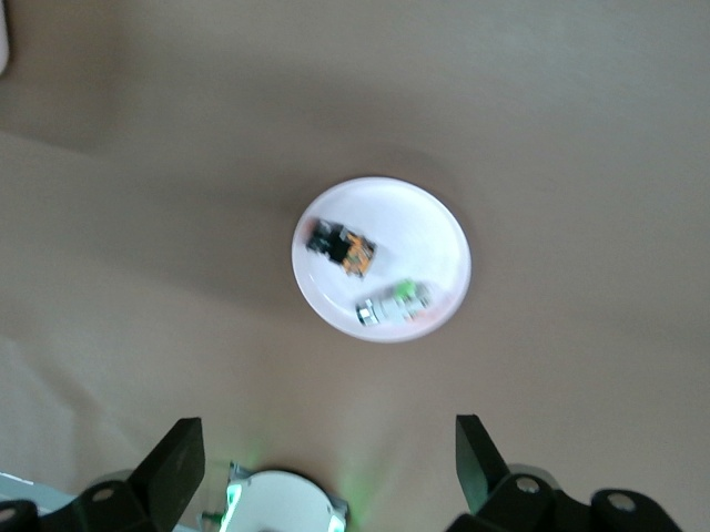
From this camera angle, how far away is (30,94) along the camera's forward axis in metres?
0.447

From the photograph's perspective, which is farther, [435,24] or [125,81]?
[125,81]

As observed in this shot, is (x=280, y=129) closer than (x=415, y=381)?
Yes

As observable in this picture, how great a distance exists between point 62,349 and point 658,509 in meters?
0.706

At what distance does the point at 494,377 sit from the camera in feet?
1.636

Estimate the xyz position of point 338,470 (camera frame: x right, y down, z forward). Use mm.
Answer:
(-27, 290, 611)

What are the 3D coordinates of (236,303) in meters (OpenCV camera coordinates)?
(-0.145, 0.043, 0.516)

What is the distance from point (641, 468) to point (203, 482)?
24.41 inches

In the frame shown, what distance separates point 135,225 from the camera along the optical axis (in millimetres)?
493

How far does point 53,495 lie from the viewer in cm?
76.3

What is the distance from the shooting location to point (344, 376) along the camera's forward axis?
1.757 feet

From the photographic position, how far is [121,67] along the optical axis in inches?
16.49

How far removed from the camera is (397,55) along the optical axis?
374mm

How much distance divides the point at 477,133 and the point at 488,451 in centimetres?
32.9

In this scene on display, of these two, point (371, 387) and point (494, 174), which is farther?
point (371, 387)

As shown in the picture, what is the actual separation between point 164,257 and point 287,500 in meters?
0.374

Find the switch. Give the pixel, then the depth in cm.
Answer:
(345, 249), 43.6 cm

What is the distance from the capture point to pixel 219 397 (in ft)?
1.933
